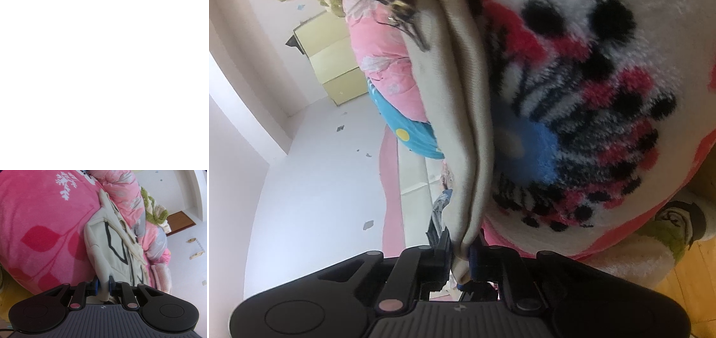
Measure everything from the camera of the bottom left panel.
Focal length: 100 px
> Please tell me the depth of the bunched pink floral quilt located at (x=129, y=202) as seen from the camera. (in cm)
Approximately 52.9 cm.
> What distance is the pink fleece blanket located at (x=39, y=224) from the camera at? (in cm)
Approximately 11.1 cm.
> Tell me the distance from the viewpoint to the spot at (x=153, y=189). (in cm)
Approximately 191.2 cm.
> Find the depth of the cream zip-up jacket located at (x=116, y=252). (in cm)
Approximately 27.5 cm.
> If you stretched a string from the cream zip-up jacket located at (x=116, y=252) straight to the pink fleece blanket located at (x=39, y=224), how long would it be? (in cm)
Approximately 21.2 cm.
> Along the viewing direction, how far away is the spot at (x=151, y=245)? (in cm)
Approximately 75.3 cm.
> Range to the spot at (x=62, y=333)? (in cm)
Approximately 3.5 cm.
